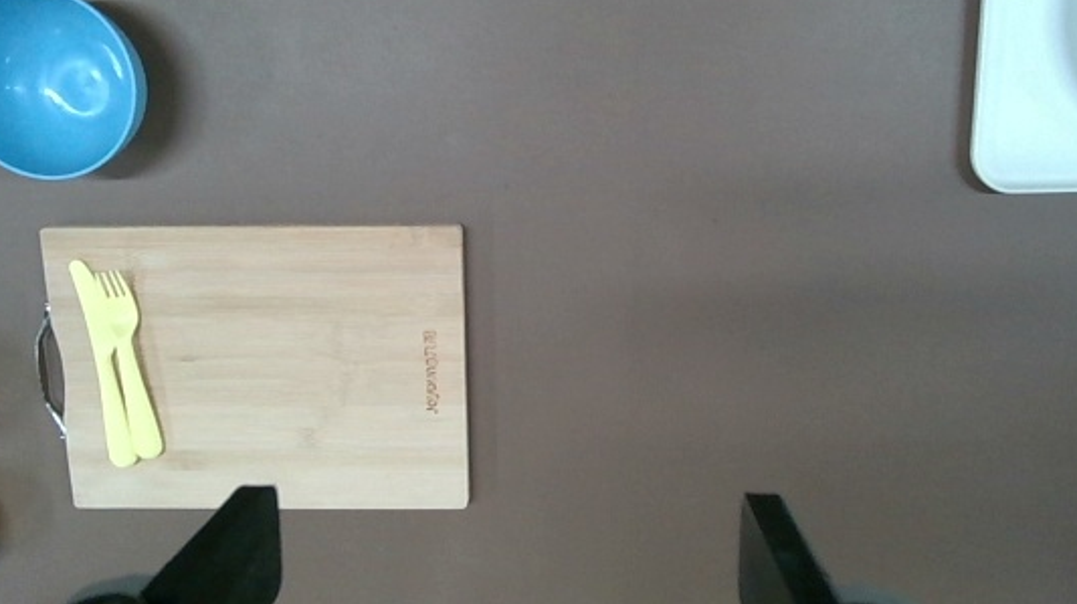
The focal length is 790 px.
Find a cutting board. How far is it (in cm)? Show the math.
Location: (300, 348)
Endpoints: (63, 367), (465, 367)
Apparent size = 465 − 63 = 402 px
True size ≈ 32.3 cm
Distance from the camera = focal length × true size / apparent size = 790 × 32.3 / 402 = 63.5 cm
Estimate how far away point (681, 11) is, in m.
0.60
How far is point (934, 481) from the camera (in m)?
0.67
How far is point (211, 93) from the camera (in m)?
0.60
